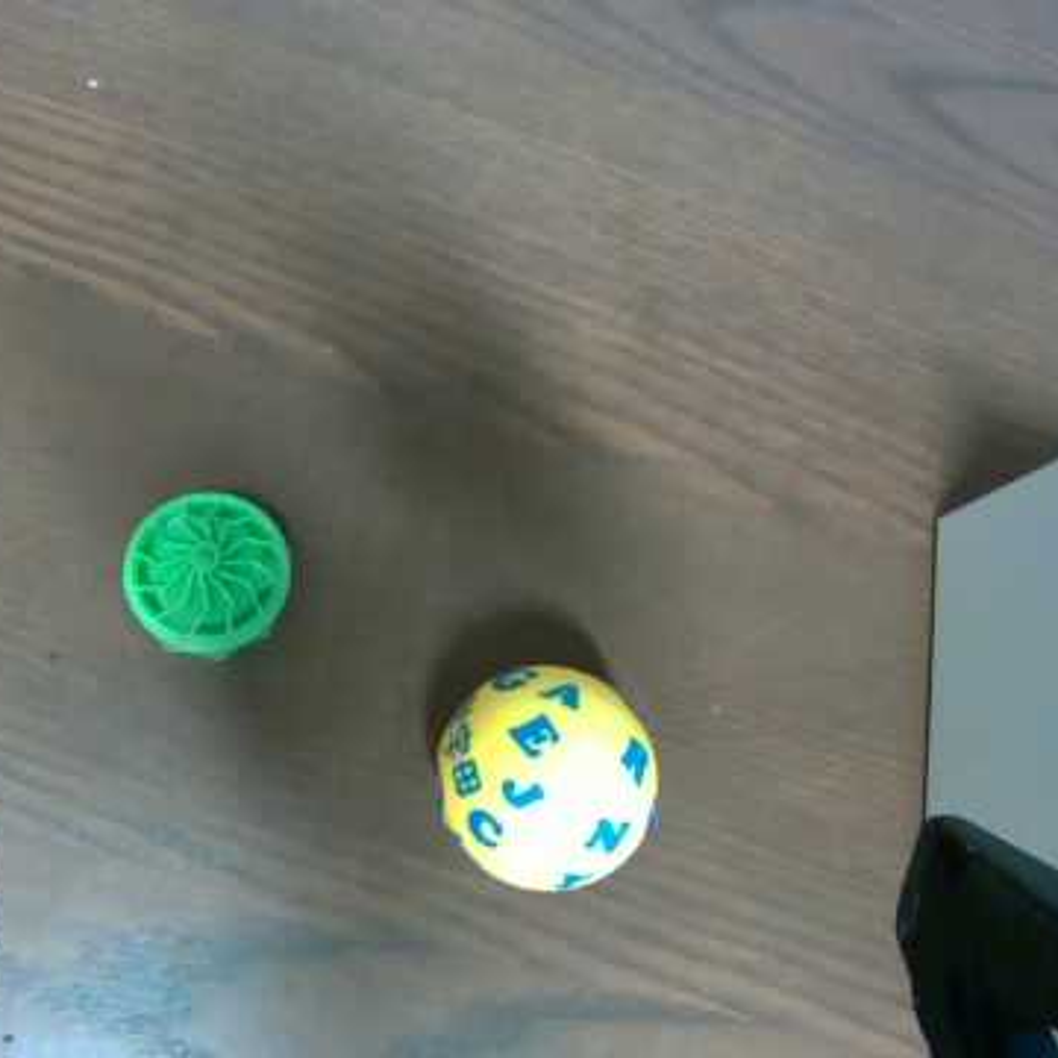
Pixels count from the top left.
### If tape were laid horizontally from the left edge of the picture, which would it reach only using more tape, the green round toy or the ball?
the ball

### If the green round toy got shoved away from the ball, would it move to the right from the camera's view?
no

